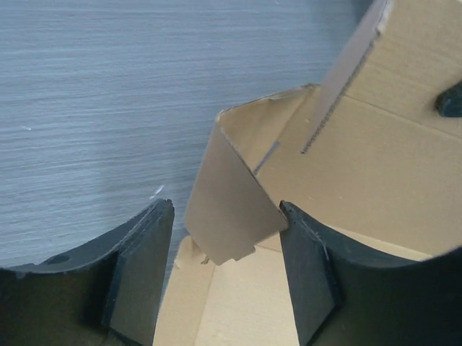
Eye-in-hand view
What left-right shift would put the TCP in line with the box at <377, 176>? right by 11.3 centimetres
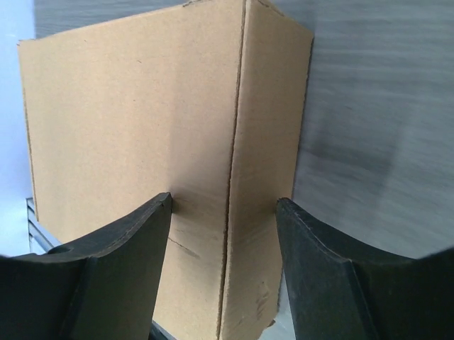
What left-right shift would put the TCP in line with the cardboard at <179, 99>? left by 2.2 centimetres
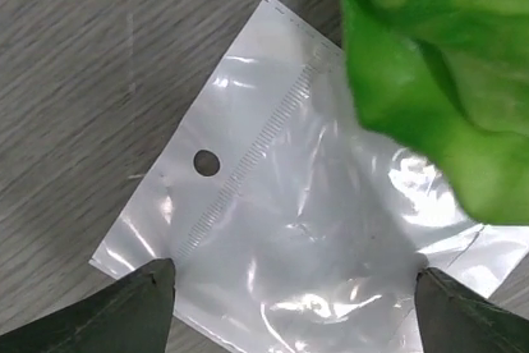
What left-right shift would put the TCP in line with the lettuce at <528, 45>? right by 4.1 centimetres
